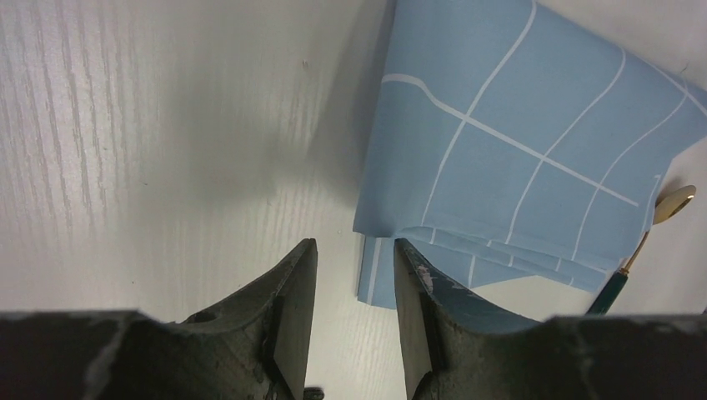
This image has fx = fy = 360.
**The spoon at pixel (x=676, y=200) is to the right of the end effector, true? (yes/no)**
yes

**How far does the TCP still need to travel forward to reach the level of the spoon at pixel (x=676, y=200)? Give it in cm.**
12.8

